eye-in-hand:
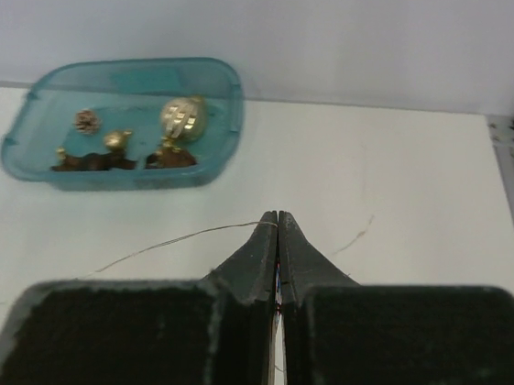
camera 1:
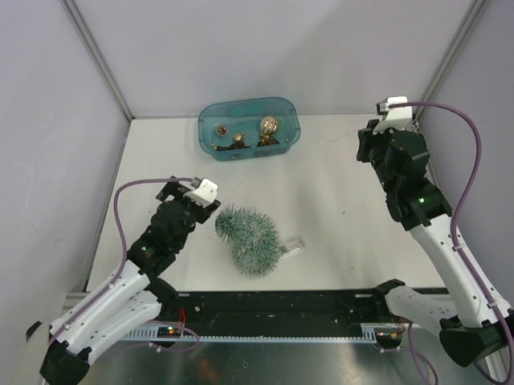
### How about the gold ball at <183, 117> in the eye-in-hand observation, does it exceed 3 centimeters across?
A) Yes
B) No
A)

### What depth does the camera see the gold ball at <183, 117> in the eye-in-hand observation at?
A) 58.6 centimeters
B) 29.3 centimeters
A)

